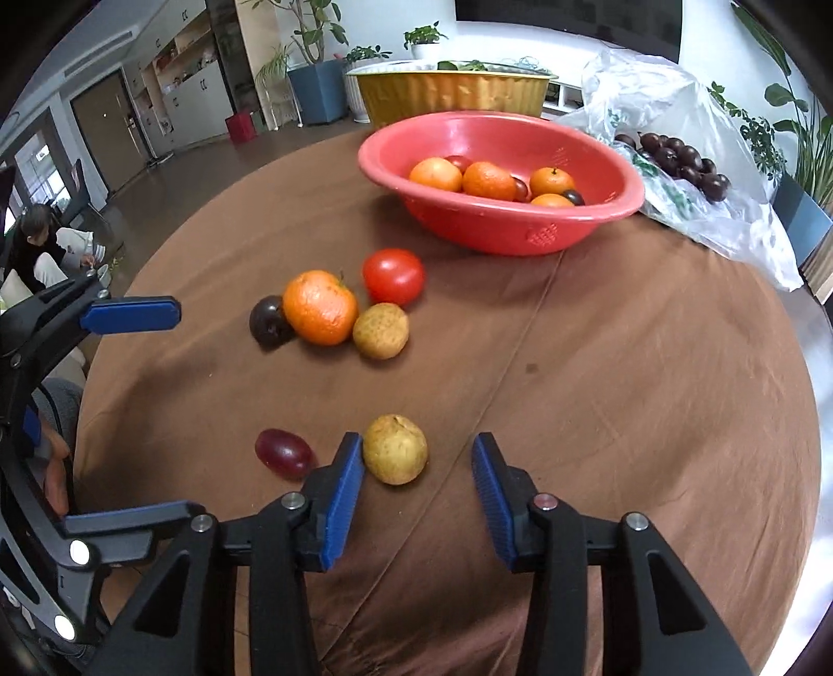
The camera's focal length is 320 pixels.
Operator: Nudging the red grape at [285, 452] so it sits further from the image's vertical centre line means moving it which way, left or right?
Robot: left
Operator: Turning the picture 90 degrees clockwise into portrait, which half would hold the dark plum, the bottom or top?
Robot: top
